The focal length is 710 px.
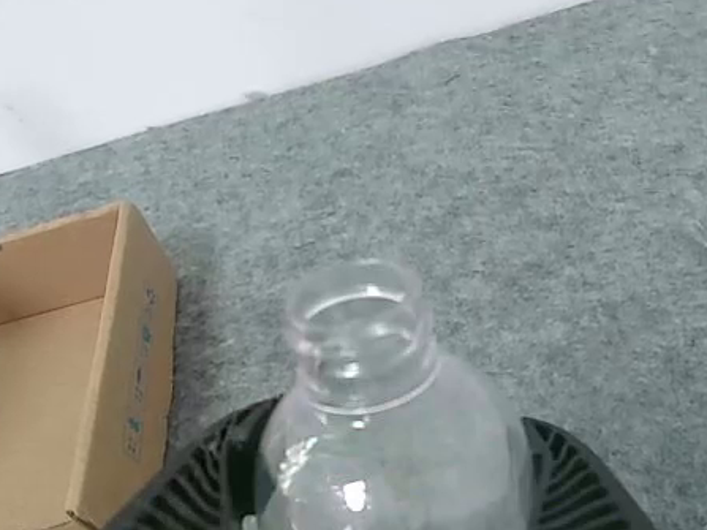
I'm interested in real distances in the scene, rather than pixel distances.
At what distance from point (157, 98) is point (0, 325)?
20.1cm

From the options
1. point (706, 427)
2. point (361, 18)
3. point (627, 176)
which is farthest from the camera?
point (361, 18)

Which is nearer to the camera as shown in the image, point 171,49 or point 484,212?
point 484,212

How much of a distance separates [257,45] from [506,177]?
223 mm

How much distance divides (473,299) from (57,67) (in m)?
0.342

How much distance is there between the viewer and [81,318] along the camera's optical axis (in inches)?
14.61

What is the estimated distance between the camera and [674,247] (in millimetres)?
294

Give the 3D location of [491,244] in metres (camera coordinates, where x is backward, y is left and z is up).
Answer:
(-0.323, -0.063, 0.009)

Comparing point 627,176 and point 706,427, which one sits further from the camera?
point 627,176

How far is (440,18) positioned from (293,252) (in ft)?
0.718

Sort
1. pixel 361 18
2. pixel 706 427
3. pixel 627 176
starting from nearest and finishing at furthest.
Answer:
pixel 706 427 < pixel 627 176 < pixel 361 18

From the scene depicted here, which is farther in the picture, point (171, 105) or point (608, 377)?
point (171, 105)

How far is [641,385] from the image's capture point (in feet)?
0.834

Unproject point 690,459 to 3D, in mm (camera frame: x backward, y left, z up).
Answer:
(-232, -113, -65)

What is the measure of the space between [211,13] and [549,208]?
27.0 cm

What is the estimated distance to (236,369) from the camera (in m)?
0.327

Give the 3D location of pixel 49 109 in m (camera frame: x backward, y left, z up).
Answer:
(-0.510, 0.208, 0.106)

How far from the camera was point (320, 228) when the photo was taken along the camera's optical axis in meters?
0.369

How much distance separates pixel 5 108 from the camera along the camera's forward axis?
1.659 ft

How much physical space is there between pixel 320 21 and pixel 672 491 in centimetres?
36.9

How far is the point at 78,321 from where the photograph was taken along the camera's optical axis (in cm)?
37.0

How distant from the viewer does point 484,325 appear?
293 mm

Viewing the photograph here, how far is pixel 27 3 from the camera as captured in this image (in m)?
0.460
